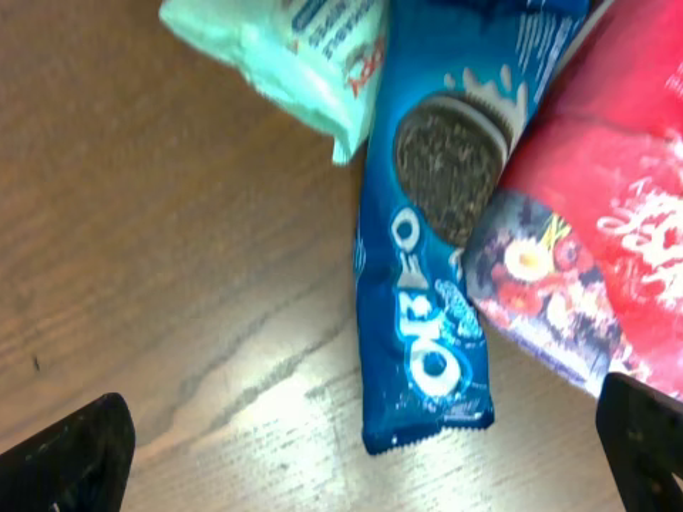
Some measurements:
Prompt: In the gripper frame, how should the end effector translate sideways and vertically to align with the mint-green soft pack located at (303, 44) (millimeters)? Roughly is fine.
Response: left 16, up 71

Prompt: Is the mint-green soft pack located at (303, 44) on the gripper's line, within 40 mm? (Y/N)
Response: N.

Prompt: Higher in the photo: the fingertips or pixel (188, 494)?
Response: The fingertips.

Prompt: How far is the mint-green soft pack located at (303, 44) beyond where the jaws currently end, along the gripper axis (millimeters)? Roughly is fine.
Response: 94

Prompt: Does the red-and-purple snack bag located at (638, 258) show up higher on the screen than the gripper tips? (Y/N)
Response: Y.

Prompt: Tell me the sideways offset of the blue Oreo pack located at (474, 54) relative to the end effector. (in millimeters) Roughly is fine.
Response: right 36

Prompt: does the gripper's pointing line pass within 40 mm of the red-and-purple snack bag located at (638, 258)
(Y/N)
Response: N.

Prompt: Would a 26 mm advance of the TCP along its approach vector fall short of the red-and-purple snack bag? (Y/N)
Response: Y.

